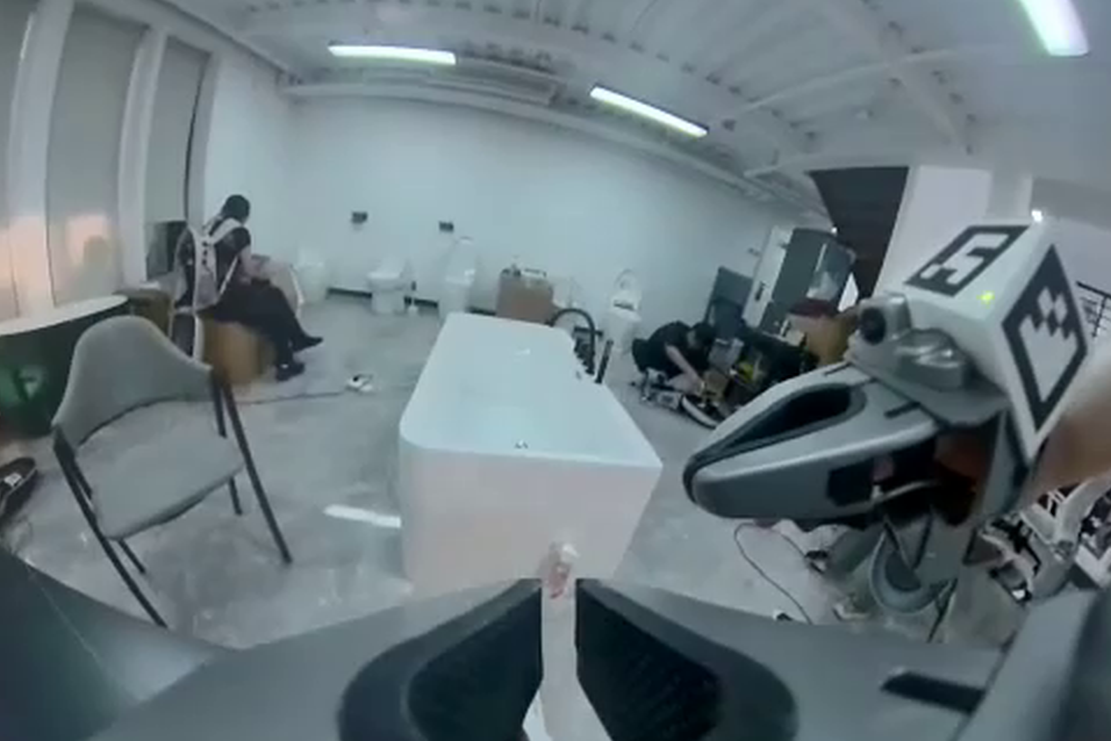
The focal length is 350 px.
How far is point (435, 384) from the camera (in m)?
1.136
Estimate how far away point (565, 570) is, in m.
1.054
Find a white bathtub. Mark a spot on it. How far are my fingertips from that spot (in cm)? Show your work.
Where the fingertips would meet: at (579, 568), depth ≈ 11.0 cm
White bathtub: at (519, 458), depth ≈ 88.2 cm
Forward = object depth - fingertip depth = 88.2 - 11.0 = 77.2 cm
Right of the fingertips ≈ -10.0 cm
Down from the fingertips ≈ 7.8 cm
Distance = √(forward² + right² + down²) = √(77.2² + (-10.0)² + 7.8²) = 78.2 cm
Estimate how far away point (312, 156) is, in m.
3.208
